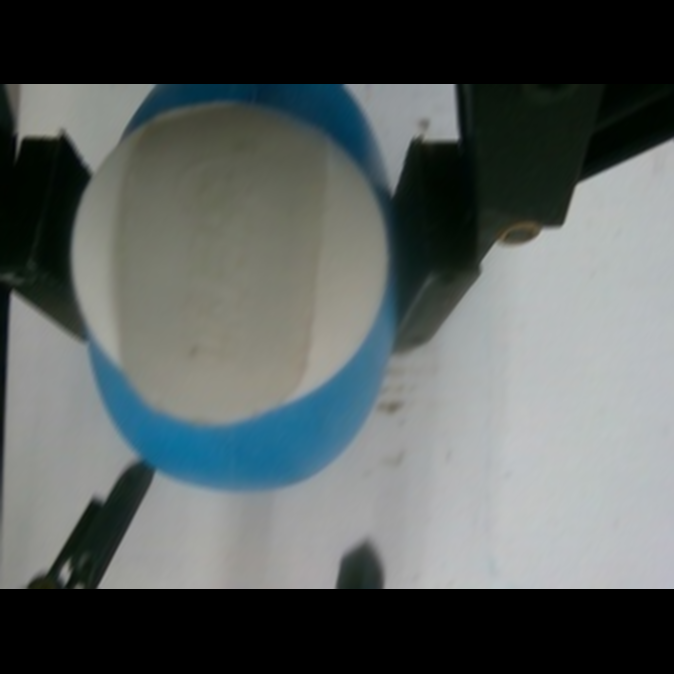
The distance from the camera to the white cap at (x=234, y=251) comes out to 6 centimetres.
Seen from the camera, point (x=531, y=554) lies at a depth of 29 centimetres.
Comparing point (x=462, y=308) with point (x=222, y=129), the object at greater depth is point (x=462, y=308).
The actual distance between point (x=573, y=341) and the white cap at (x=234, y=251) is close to 29 centimetres.
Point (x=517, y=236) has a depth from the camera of 8 centimetres.
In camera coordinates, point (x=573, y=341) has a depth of 30 centimetres.
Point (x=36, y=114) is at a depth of 27 centimetres.
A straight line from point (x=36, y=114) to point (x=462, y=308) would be 30 centimetres long.
